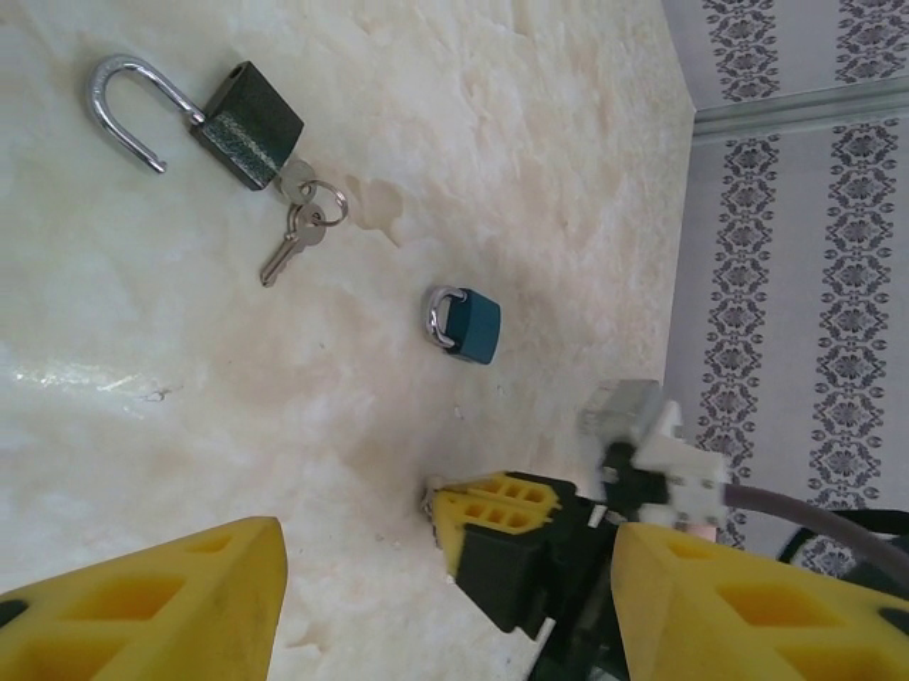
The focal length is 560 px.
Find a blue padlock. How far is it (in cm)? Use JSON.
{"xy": [469, 336], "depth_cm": 30.2}
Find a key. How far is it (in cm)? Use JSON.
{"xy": [301, 234], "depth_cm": 22.0}
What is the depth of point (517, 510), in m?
0.258
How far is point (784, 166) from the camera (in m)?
0.781
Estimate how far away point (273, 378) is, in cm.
21.4
